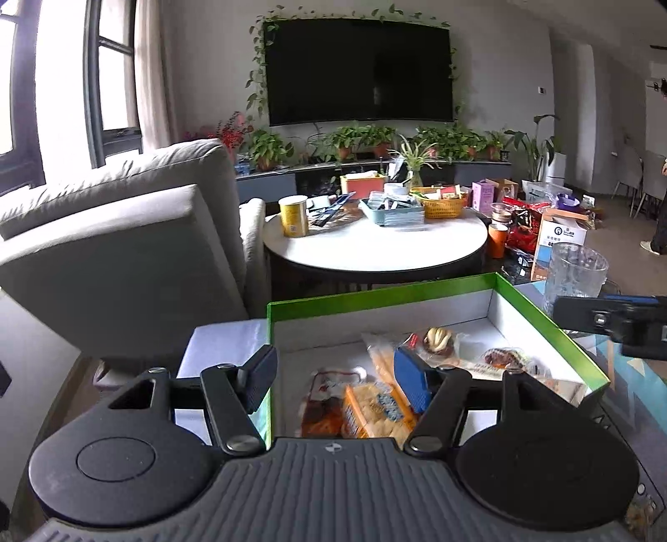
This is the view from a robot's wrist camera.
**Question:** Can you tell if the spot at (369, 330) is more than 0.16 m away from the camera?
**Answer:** yes

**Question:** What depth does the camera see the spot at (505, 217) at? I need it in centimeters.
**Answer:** Looks like 94.4 cm.

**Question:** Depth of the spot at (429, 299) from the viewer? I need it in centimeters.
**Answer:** 34.4 cm or so.

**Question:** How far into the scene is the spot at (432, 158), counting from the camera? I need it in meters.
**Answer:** I'd say 2.372 m.

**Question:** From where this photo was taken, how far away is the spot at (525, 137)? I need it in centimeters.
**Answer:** It's roughly 239.5 cm from the lens.

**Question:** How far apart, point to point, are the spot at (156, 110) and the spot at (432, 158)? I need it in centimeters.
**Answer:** Around 215.8 cm, point to point.

